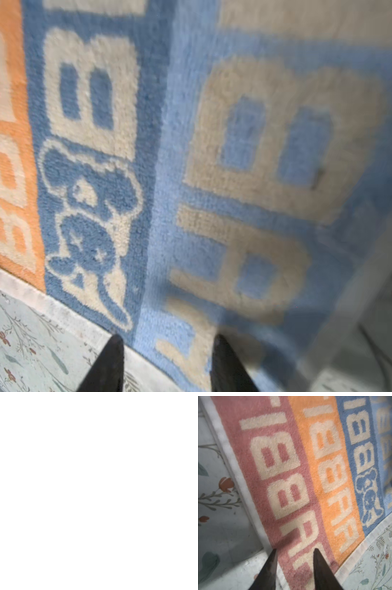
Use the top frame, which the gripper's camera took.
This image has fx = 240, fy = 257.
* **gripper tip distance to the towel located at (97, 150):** 3.0 inches
